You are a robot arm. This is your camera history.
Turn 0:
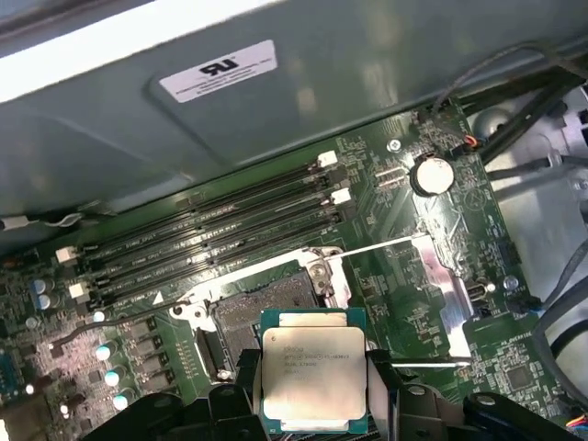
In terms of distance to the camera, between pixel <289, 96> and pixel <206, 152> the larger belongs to pixel <206, 152>.
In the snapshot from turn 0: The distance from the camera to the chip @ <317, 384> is 150 millimeters.
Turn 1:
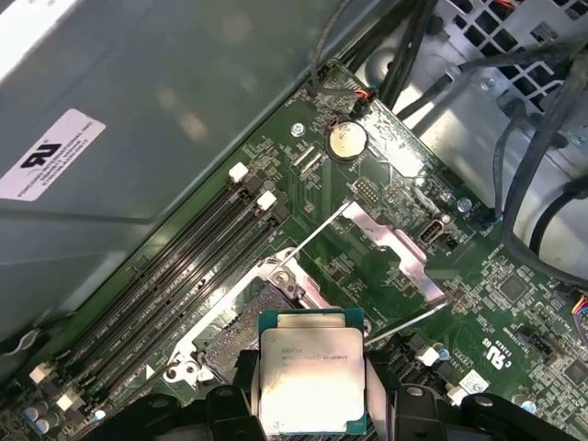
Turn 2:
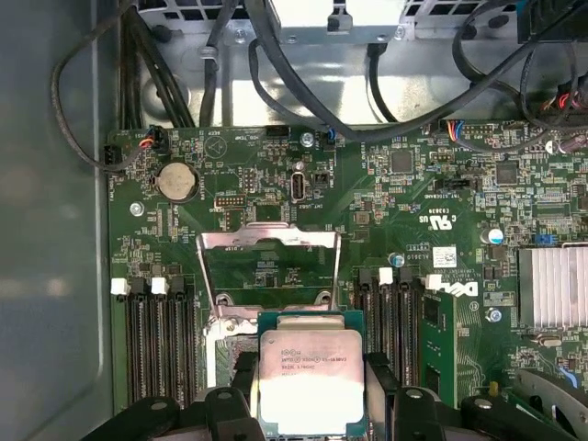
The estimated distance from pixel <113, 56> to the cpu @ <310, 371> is 203 millimeters.
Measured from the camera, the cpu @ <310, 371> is 150 millimeters away.
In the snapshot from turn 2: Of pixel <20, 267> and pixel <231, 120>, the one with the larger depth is pixel <231, 120>.
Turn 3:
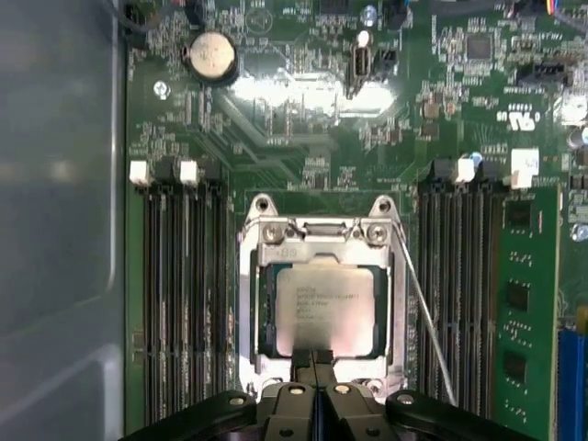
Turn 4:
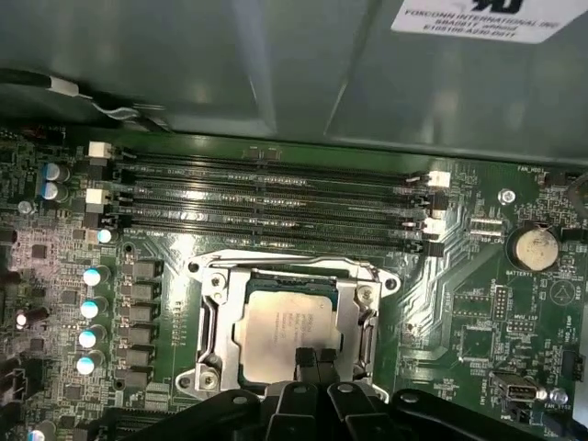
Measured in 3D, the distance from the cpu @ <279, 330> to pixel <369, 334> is 42 millimeters.
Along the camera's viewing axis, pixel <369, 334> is 168 millimeters out.
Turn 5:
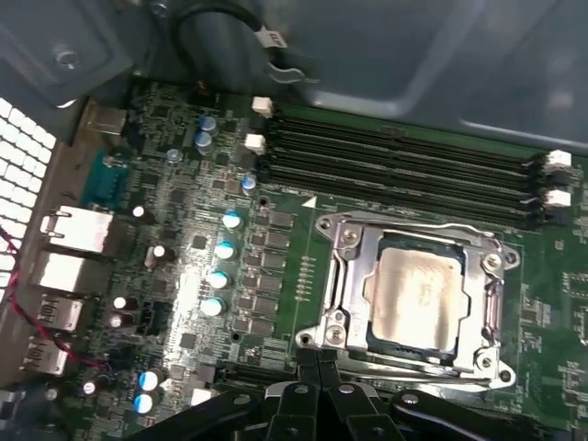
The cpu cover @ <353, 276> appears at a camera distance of 170 millimeters.
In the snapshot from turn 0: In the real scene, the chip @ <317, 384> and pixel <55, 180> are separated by 129 millimeters, point to point.
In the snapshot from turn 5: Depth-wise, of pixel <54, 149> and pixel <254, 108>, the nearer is pixel <54, 149>.
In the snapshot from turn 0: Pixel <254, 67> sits 100 millimeters from the camera.
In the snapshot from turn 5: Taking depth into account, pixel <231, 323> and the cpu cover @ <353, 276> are 61 millimeters apart.
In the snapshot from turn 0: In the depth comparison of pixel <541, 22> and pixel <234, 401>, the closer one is pixel <234, 401>.
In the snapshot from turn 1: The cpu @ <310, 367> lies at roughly 151 millimeters from the camera.
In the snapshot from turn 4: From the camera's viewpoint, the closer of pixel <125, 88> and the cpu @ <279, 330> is pixel <125, 88>.
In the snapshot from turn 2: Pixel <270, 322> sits 156 millimeters from the camera.
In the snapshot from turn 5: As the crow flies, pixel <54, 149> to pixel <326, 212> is 122 millimeters.
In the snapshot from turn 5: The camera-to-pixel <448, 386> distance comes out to 161 millimeters.
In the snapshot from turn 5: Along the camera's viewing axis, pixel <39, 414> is 149 millimeters out.
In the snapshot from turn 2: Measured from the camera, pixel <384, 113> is 204 millimeters away.
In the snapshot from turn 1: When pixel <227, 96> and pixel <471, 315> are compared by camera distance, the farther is pixel <471, 315>.
